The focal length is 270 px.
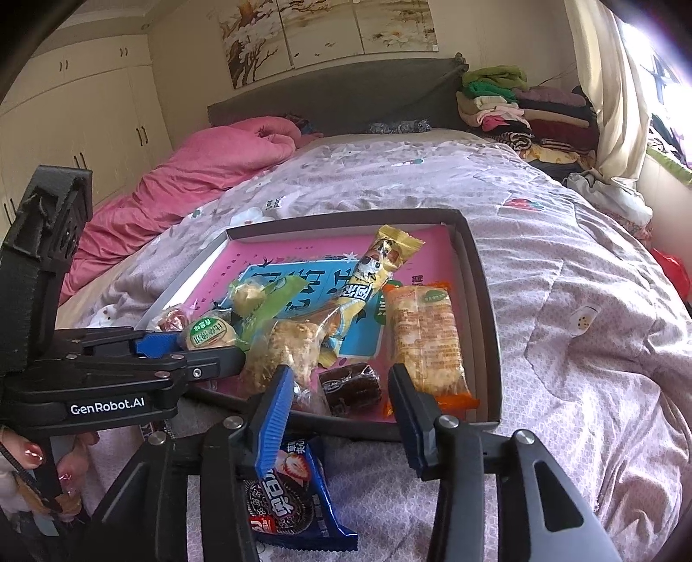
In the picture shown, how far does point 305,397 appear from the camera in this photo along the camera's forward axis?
0.433ft

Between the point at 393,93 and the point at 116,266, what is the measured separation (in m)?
1.940

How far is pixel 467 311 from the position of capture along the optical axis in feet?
0.592

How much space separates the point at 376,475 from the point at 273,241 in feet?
0.968

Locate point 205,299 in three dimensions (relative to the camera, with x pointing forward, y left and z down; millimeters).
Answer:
(269, 154, -3)

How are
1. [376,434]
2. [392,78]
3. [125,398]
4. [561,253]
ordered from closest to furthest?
[125,398], [376,434], [561,253], [392,78]

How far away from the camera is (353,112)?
5.205ft

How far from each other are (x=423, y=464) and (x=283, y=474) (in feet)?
0.275

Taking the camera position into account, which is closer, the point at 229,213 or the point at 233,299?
the point at 233,299

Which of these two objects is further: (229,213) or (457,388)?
(229,213)

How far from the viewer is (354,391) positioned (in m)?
0.131

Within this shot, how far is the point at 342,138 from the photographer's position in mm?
1506

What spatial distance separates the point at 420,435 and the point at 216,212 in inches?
25.30

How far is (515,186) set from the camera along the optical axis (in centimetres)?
40.1

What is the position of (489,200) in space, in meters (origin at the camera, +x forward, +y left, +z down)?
(0.347, -0.228, -0.158)

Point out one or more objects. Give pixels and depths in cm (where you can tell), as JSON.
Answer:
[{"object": "lilac flowered quilt", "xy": [562, 303], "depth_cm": 15.3}, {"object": "orange-ended cracker pack", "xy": [426, 342], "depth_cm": 14.4}, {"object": "long yellow wafer packet", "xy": [376, 268], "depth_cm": 18.5}, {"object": "cream curtain", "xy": [614, 87]}, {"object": "blue cookie packet", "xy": [294, 502], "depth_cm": 10.2}, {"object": "pink duvet", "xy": [195, 173], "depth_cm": 63.0}]

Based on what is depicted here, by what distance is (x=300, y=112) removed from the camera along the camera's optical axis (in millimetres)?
1666

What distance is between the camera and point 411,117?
4.935ft
